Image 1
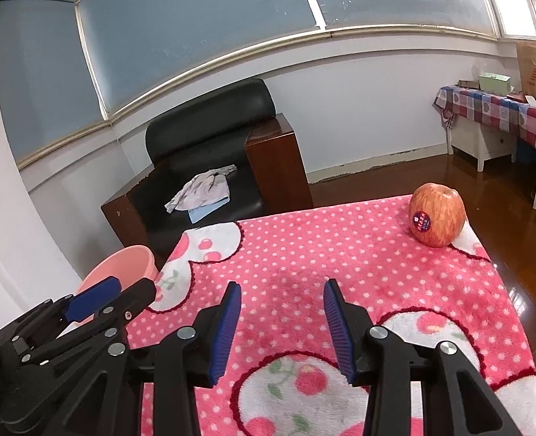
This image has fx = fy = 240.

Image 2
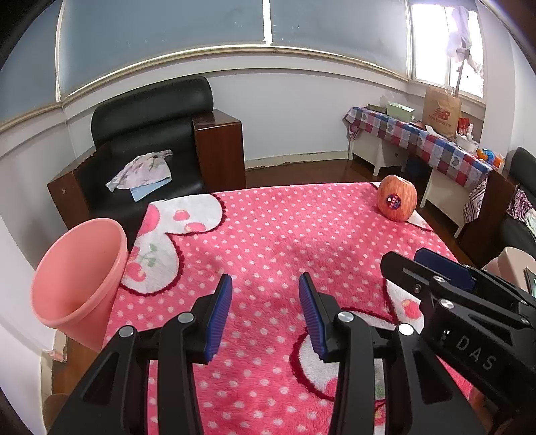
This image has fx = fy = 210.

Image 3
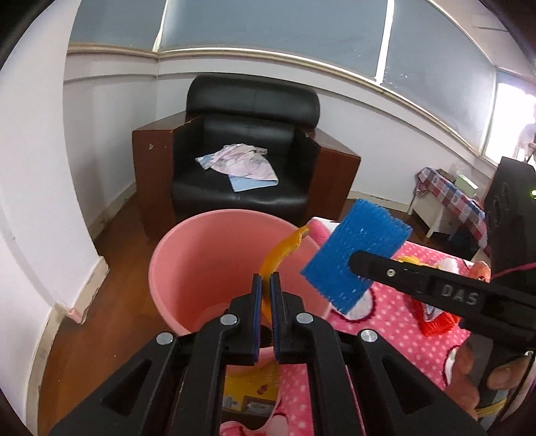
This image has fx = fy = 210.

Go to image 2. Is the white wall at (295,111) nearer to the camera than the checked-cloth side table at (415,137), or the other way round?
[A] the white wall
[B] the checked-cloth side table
[B]
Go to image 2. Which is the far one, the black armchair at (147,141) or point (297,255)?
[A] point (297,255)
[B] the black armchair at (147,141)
[B]
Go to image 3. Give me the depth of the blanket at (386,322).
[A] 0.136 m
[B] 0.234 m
[B]
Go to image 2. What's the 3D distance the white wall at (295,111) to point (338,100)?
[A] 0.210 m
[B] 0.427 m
[B]
